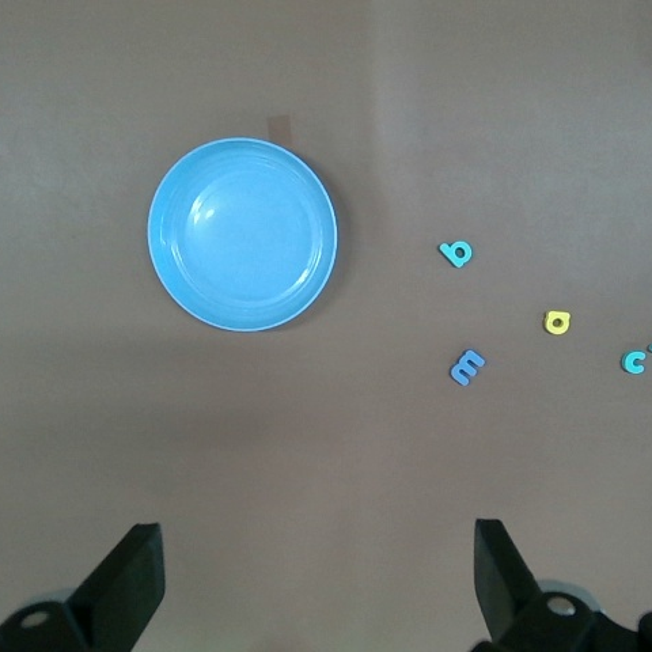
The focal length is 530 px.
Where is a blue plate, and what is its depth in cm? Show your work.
Pixel: (243, 234)
Opposite edges: (242, 139), (242, 330)
Size in pixels = 330 − 139 = 191 px
True size ≈ 19.7 cm
Depth = focal length × true size / size in pixels = 530 × 19.7 / 191 = 54.7 cm
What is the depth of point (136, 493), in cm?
62.2
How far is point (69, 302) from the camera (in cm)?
58.5
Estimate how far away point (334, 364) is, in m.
0.59
